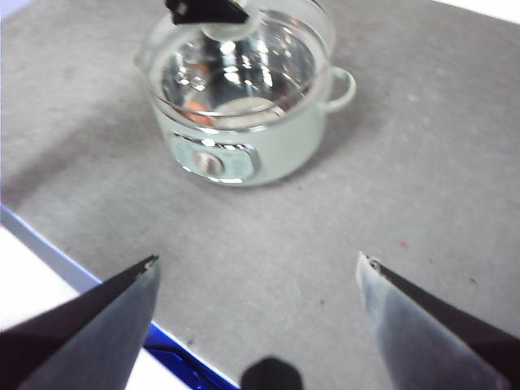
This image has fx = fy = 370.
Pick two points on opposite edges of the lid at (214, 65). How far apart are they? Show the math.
Real size ≈ 25.1 cm
Edge pixels: (138, 65), (327, 65)
Apparent size = 327 − 138 = 189 px
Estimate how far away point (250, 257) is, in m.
0.48
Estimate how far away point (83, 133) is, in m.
0.60
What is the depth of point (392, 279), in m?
0.11
